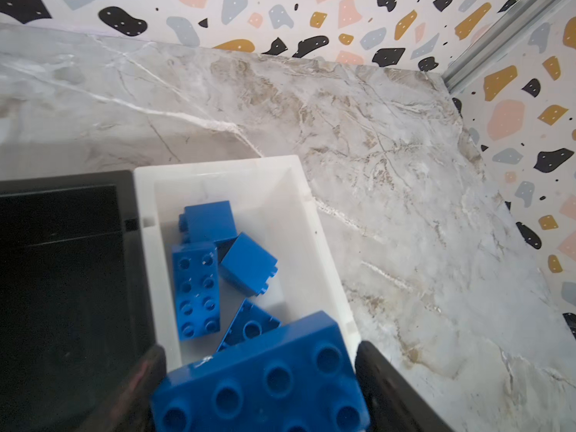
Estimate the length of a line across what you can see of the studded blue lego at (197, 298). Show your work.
Real span ≈ 6.5 cm
Opposite edges: (193, 243), (200, 335)
Span in the image = √((200 - 193)² + (335 - 243)²) = 92 px
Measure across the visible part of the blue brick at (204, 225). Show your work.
Real span ≈ 4.5 cm
Opposite edges: (179, 229), (233, 221)
Span in the image = √((233 - 179)² + (229 - 221)²) = 55 px
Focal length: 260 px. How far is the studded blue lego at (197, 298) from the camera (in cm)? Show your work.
Depth = focal length × real span / span in the image = 260 × 6.5 / 92 = 18.4 cm
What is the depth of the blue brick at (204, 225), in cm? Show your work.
Depth = focal length × real span / span in the image = 260 × 4.5 / 55 = 21.3 cm
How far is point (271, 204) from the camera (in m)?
0.24
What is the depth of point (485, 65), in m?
0.46
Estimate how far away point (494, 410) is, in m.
0.27
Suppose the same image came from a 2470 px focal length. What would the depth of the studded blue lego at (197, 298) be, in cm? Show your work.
Depth = focal length × real span / span in the image = 2470 × 6.5 / 92 = 174.5 cm
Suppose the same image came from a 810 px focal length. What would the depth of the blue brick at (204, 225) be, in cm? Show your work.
Depth = focal length × real span / span in the image = 810 × 4.5 / 55 = 66.3 cm
